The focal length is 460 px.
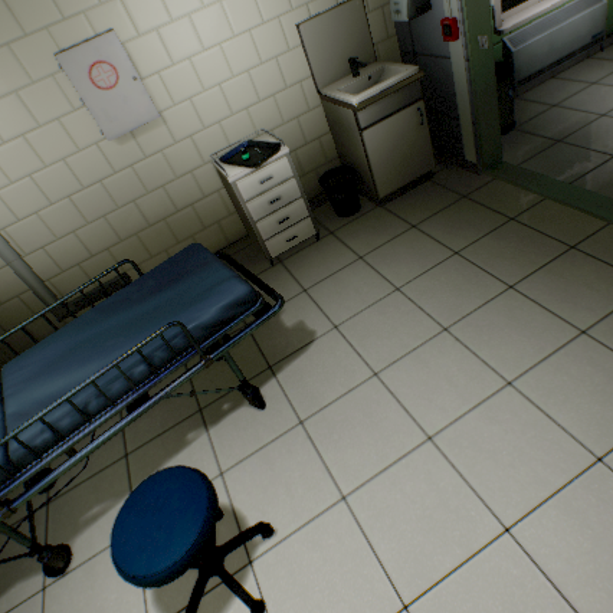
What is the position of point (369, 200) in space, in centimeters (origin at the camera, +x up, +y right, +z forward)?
(96, 56, 406)

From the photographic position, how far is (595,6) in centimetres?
424

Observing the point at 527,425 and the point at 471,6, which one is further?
the point at 471,6

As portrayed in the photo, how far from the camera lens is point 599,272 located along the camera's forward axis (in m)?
2.67

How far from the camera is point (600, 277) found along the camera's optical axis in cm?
264

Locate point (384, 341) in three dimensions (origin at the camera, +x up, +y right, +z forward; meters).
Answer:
(-0.20, 0.48, 2.84)

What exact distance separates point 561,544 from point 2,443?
220cm

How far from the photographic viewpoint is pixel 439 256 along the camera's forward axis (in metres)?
3.22

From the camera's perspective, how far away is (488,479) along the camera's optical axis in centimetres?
209

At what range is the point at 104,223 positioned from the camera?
3569 mm

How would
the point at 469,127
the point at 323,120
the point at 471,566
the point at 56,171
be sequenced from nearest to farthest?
the point at 471,566, the point at 56,171, the point at 469,127, the point at 323,120

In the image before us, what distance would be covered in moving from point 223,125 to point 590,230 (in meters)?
2.73

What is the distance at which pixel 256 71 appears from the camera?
3.42m

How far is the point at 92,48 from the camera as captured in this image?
9.12 ft

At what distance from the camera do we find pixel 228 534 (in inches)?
91.5

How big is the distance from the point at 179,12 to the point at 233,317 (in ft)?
7.44

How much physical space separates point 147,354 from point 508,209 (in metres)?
2.69

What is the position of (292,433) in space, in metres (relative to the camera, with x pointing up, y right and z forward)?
(-0.68, -0.07, 2.60)

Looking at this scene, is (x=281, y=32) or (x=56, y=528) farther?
(x=281, y=32)

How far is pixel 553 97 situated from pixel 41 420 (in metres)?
4.92

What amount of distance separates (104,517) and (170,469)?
0.96 metres

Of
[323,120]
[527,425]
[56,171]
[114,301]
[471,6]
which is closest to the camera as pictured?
[527,425]
